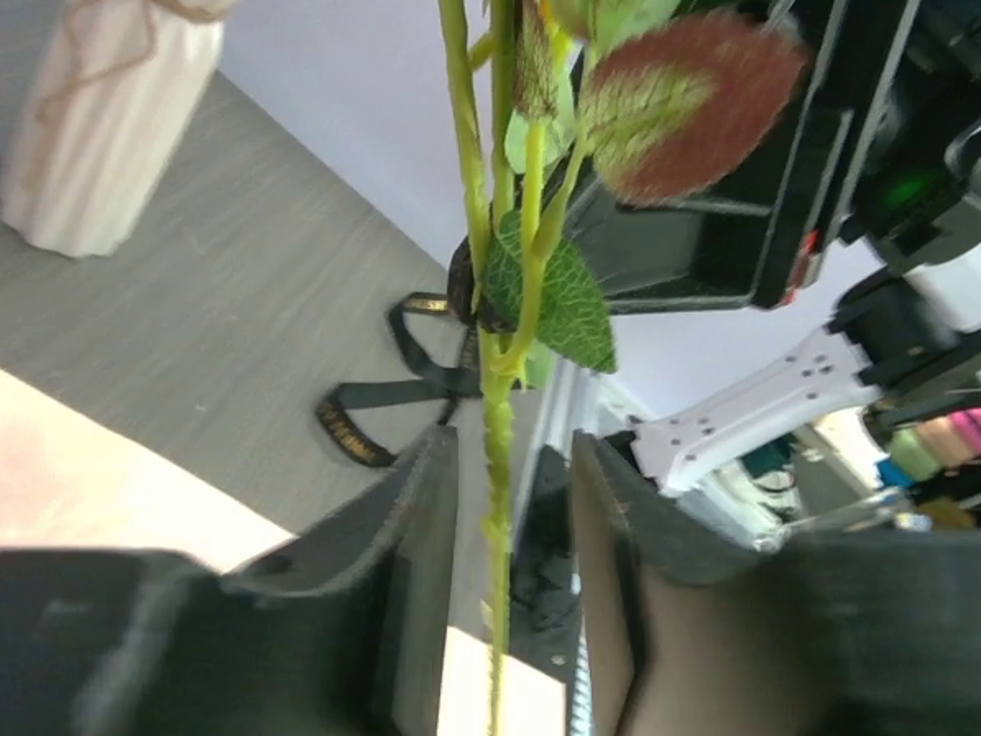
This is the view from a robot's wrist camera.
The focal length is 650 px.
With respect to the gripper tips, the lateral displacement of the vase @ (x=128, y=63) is 22 centimetres to the left.
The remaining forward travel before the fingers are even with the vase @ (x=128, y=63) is 28 centimetres.
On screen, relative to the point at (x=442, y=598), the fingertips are higher.
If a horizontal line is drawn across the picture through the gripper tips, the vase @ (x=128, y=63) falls above it.
